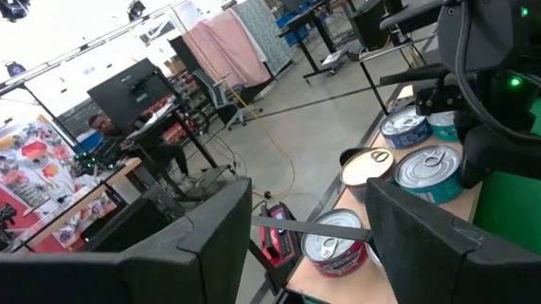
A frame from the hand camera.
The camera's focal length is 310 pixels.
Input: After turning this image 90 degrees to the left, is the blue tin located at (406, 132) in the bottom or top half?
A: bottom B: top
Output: B
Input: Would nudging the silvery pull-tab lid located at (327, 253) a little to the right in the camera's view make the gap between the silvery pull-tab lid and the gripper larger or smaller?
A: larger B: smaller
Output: A
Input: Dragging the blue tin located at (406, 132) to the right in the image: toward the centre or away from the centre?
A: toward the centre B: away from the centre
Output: B
